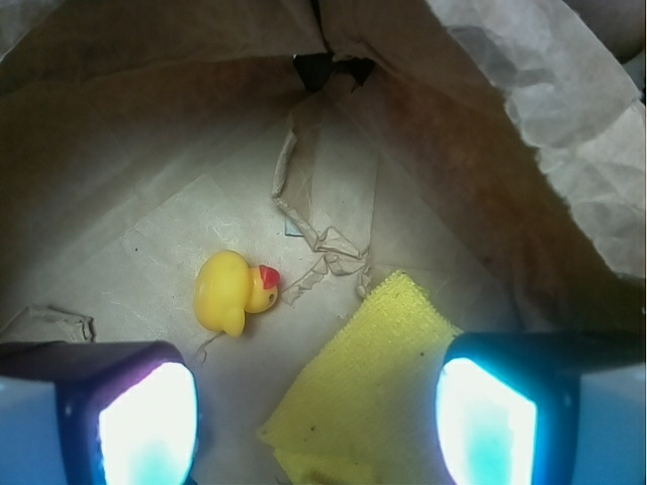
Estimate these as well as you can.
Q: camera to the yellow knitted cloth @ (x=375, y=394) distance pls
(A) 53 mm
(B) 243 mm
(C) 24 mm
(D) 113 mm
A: D
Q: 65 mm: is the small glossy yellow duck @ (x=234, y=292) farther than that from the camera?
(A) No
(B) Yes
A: B
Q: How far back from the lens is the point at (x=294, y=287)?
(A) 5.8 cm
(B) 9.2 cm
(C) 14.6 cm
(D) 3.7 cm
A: C
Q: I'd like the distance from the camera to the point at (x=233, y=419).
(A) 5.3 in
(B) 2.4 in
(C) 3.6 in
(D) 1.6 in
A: A
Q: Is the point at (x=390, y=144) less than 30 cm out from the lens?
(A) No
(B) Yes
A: B
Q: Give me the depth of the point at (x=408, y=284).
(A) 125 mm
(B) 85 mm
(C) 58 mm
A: A
